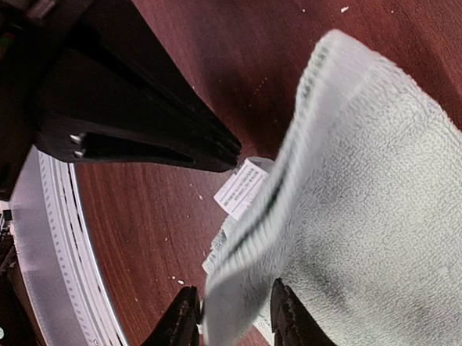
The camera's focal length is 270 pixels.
**What distance along the pointing axis separates the jaws from the white label at x=235, y=197, in centimeters? Roughly is fine. Answer in JSON.**
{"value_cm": 4}

